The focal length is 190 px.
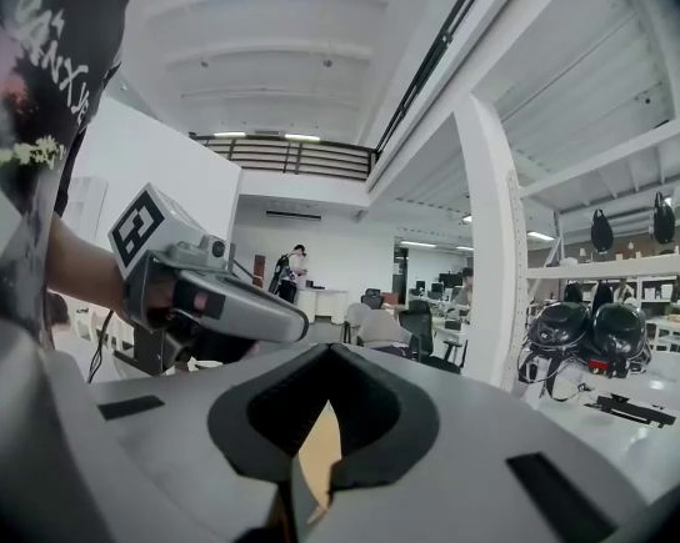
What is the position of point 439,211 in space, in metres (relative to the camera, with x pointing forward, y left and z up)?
(3.648, -2.110, 1.234)

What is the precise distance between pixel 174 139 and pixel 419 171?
295.2cm

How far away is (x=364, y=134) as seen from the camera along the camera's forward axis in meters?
4.572

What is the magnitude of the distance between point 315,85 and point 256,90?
177.7cm

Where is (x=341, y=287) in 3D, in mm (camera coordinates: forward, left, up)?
(4489, -46, -387)

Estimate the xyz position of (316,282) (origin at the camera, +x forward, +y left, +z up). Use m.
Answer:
(4.399, 0.538, -0.266)

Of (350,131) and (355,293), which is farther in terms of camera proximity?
(350,131)

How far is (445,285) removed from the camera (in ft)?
17.427

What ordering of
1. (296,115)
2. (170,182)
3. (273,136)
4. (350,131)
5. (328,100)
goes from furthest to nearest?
1. (350,131)
2. (296,115)
3. (328,100)
4. (273,136)
5. (170,182)

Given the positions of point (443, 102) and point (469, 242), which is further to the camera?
point (469, 242)

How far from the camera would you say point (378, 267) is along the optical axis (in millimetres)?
4644

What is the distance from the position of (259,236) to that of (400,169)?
3457 millimetres

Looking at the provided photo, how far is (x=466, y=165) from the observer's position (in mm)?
1012

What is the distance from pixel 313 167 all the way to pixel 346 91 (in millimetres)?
3104

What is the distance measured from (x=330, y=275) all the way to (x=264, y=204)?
2.315 m

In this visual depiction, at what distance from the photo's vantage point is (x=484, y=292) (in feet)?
3.037

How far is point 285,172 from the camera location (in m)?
3.175

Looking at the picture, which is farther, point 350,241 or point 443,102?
point 350,241

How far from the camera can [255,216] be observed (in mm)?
4186

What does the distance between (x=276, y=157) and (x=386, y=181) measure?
87.95 inches

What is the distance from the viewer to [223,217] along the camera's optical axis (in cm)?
153.7

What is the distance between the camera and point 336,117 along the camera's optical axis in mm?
4980

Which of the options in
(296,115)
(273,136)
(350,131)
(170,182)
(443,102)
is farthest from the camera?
(350,131)
